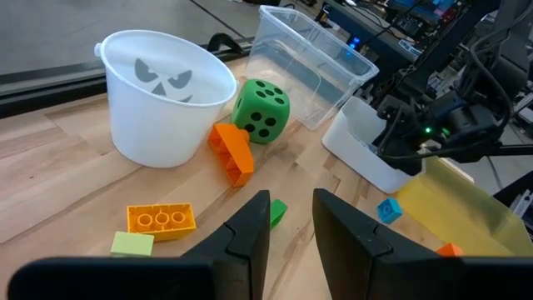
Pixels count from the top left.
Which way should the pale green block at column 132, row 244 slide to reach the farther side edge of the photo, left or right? right
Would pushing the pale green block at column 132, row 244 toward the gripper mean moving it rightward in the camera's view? yes
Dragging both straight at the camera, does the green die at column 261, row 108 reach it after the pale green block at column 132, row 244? yes
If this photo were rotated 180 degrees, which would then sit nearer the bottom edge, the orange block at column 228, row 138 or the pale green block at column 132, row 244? the orange block
